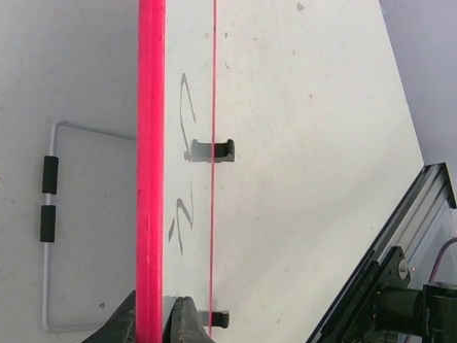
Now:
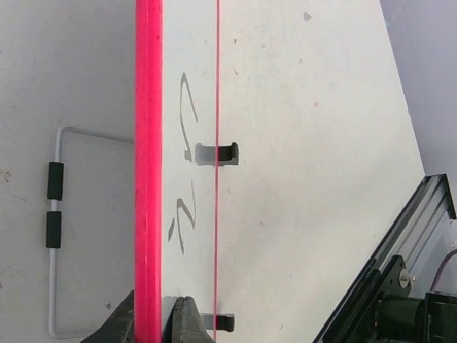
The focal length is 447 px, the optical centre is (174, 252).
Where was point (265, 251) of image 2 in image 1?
[260, 246]
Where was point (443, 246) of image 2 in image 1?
[443, 236]
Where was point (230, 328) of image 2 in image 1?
[225, 324]
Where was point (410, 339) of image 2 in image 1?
[409, 331]
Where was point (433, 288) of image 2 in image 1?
[432, 279]
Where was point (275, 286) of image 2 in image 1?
[271, 281]
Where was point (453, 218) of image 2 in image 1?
[453, 207]
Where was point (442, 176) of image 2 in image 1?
[441, 165]
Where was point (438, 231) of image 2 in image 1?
[438, 220]
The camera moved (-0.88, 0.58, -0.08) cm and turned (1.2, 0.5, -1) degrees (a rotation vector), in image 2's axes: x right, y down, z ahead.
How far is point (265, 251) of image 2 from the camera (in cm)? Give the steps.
Same point in image 1: (260, 246)
Lens distortion: small
Corrected for the turn = (260, 246) rotated by (-1.2, -0.5, 1) degrees = (256, 257)
Parallax in x = 256 - 265 = -9 px, too small to triangulate
Depth ≈ 46.9 cm
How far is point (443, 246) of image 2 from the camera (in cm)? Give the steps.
Same point in image 1: (443, 236)
Lens distortion: small
Corrected for the turn = (443, 236) rotated by (-1.2, -0.5, 1) degrees = (438, 250)
Parallax in x = 438 - 443 = -5 px, too small to triangulate
Depth ≈ 77.3 cm
